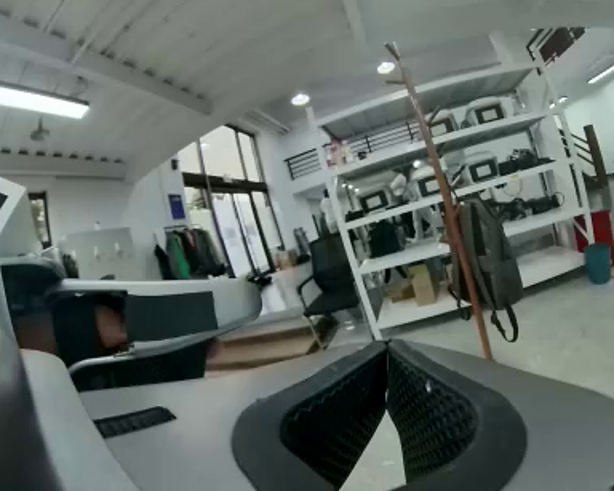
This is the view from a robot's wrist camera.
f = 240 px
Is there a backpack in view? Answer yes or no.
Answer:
Yes.
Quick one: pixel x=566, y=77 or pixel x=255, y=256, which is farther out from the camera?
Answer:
Pixel x=255, y=256.
